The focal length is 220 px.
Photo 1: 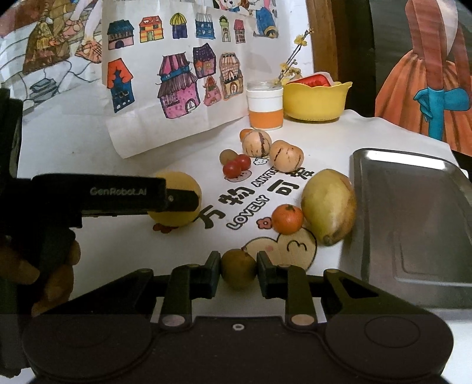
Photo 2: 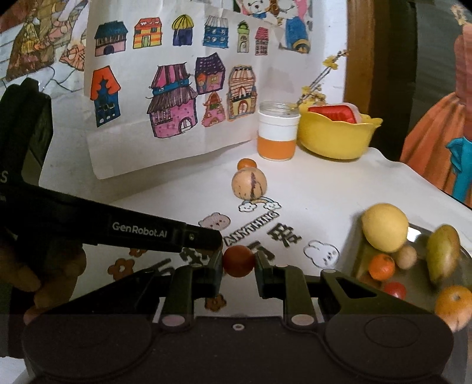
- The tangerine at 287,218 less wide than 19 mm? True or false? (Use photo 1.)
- False.
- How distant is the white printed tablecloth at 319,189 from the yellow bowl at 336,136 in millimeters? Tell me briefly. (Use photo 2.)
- Around 127 mm, point to point.
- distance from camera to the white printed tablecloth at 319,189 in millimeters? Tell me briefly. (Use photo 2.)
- Somewhere near 344 mm.
